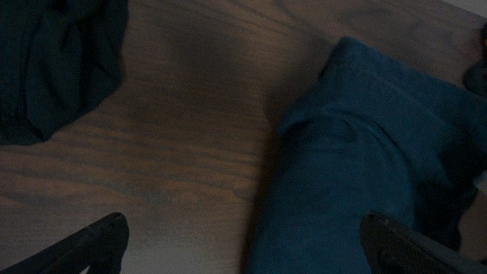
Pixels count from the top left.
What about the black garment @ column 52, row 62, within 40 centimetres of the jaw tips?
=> Yes.
